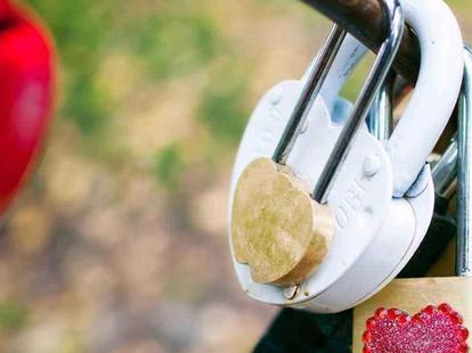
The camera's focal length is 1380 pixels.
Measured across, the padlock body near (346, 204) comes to 6.4 cm.
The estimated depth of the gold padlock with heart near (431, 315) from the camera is 39.0 cm.
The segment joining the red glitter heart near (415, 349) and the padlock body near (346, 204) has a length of 4.6 cm.
